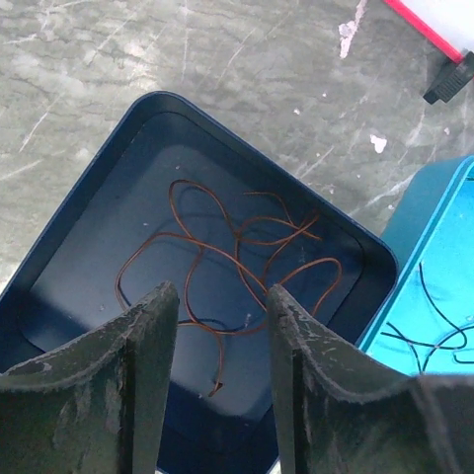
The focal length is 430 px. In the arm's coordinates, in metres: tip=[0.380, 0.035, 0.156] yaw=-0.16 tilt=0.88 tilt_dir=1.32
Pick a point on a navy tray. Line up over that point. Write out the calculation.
Navy tray: at (168, 143)
Spot straight below the gripper: (206, 261)
Gap right in the picture ≈ -0.027 m
Gap up in the picture ≈ 0.080 m
Picture right, in the arm's axes = (cos(yaw), sin(yaw)) = (cos(-0.16), sin(-0.16)) = (0.987, -0.159)
Picture up, in the arm's axes = (-sin(yaw), cos(yaw)) = (0.159, 0.987)
Move = gap right × picture right + gap up × picture up = -0.027 × (0.987, -0.159) + 0.080 × (0.159, 0.987) = (-0.014, 0.083) m
New position = tip + move = (0.380, 0.035) + (-0.014, 0.083) = (0.366, 0.118) m
Length of the move = √((-0.014)² + 0.083²) = 0.084 m
Lined up to begin with (within 0.02 m)? 0.084 ≥ 0.02, so no
